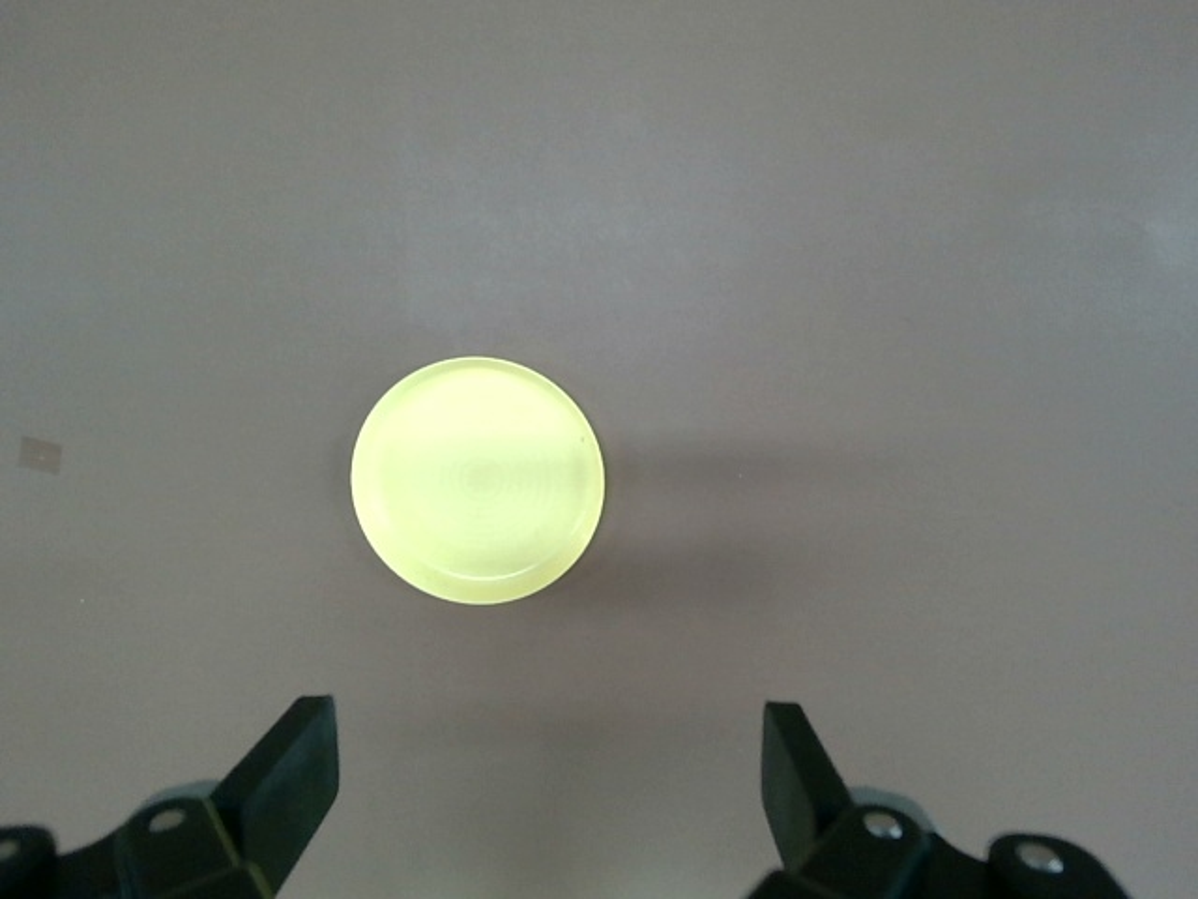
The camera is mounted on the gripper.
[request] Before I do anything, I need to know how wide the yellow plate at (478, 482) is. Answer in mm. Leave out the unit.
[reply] 188
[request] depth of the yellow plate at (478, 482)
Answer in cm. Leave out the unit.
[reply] 54.7
